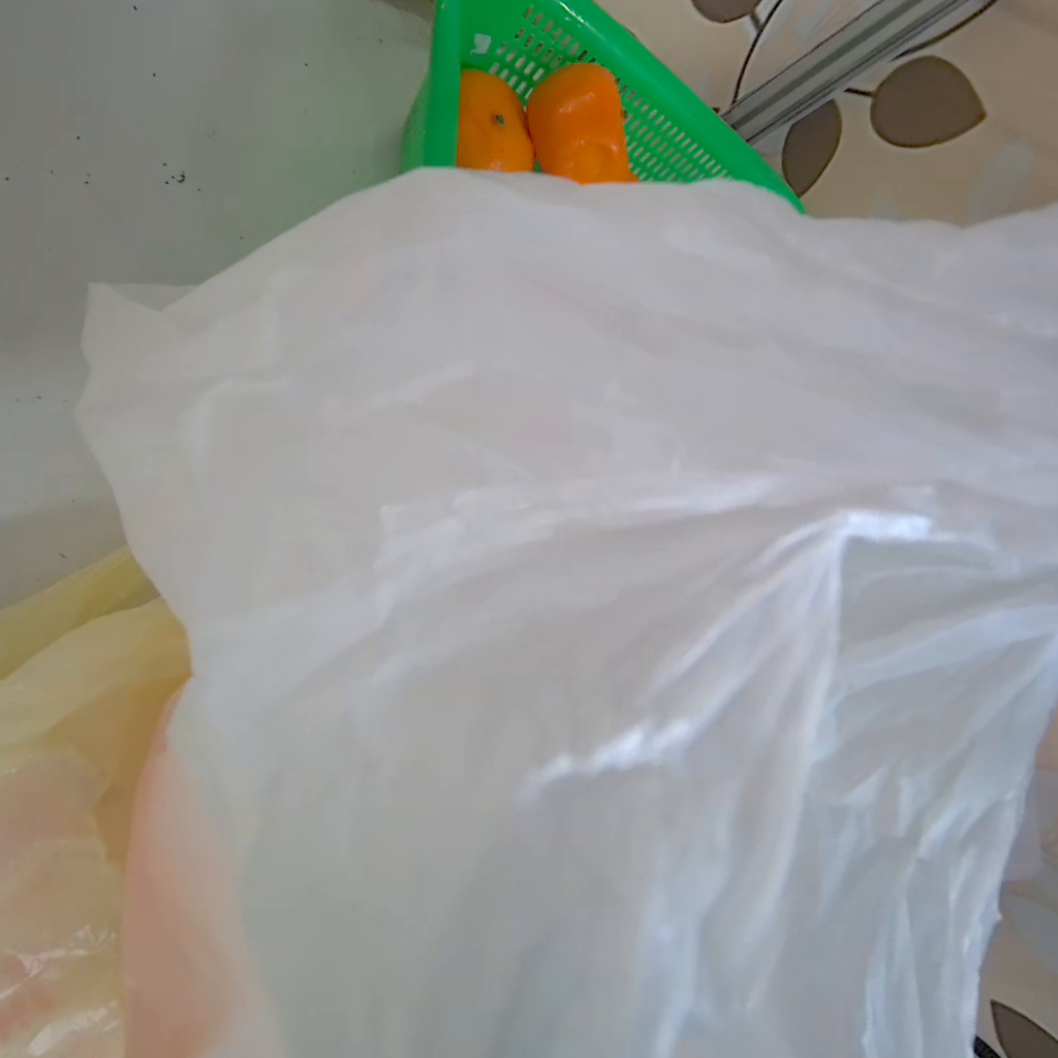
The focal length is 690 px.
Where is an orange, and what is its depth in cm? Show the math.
Location: (578, 100)
Endpoints: (531, 135), (624, 117)
Apparent span = √((624 - 531)² + (135 - 117)²) = 95 px
Physical span ≈ 5.6 cm
Distance from the camera = focal length × physical span / apparent span = 690 × 5.6 / 95 = 40.7 cm
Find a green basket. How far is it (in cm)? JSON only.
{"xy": [522, 23], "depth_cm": 39.5}
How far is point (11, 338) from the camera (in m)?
0.272
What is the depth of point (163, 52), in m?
0.334
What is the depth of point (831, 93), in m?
0.680
